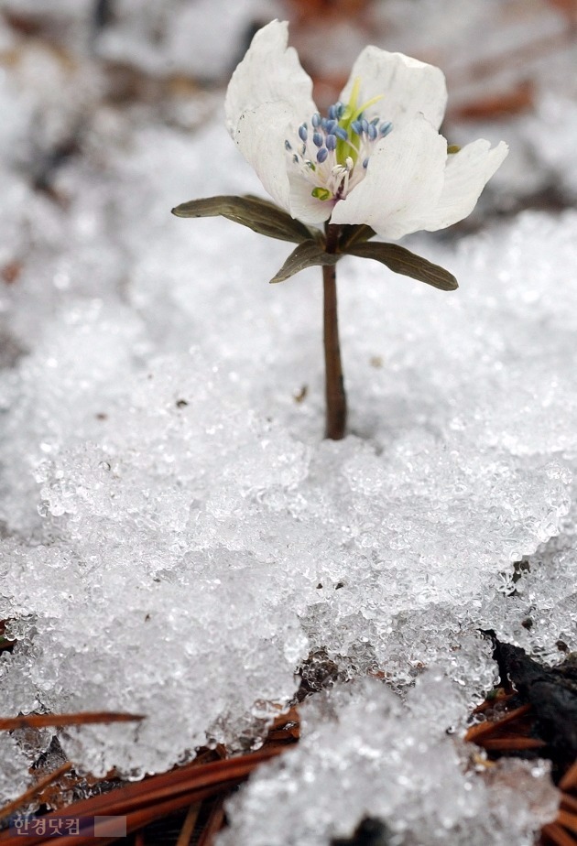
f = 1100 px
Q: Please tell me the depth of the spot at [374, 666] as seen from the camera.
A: 0.079 m
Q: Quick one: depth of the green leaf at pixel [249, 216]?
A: 0.083 m
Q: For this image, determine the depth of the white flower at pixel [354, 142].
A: 0.083 m
